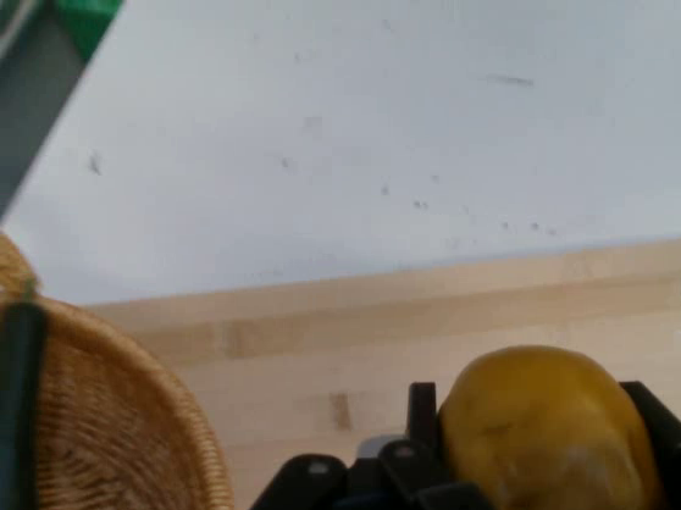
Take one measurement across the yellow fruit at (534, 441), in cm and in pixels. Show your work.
Physical size ~ 4.2 cm
Endpoints: (443, 441), (648, 441)
Size in the image = 648 - 443 = 205 px
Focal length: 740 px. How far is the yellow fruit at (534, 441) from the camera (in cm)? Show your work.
Depth = focal length * physical size / size in the image = 740 * 4.2 / 205 = 15.2 cm
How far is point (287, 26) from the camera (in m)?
0.549
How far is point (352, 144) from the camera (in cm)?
49.1
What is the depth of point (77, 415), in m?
0.367
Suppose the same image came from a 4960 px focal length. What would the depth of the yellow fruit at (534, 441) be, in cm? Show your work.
Depth = focal length * physical size / size in the image = 4960 * 4.2 / 205 = 101.6 cm
